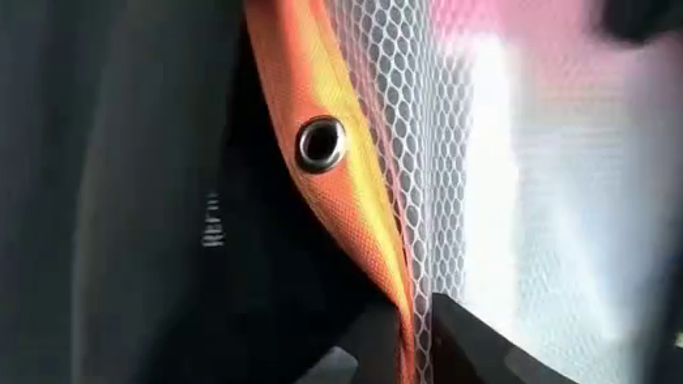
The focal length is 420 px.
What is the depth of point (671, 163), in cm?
15.5
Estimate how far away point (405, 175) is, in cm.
9.9
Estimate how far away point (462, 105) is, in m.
0.13
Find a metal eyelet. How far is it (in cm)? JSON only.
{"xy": [320, 141], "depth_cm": 9.3}
